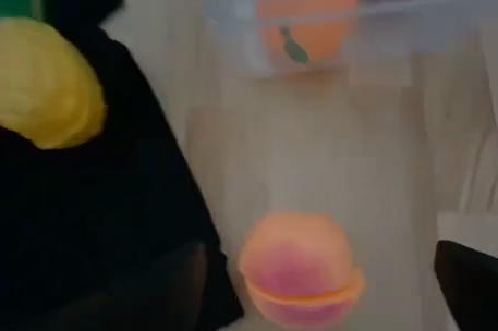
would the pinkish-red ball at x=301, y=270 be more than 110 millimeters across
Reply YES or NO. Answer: NO
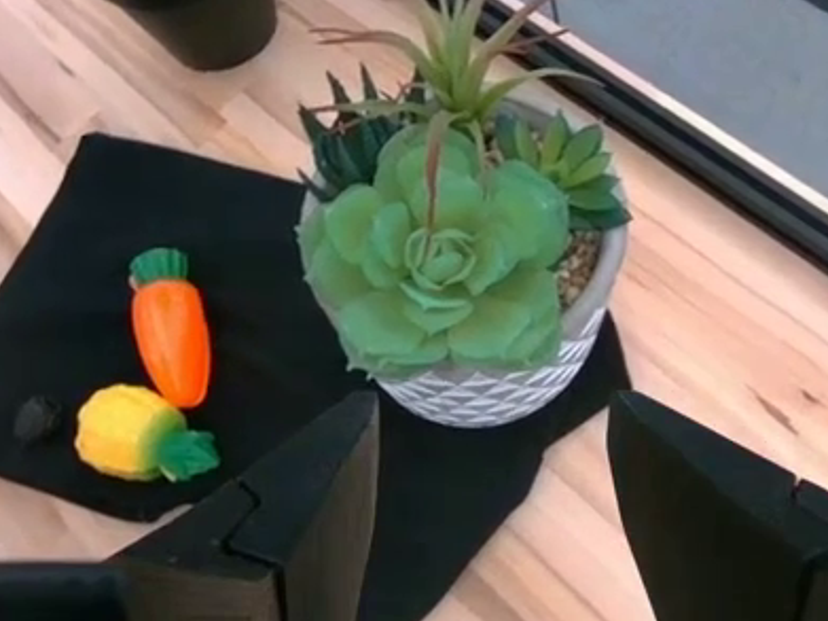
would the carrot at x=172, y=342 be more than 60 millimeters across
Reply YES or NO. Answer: NO
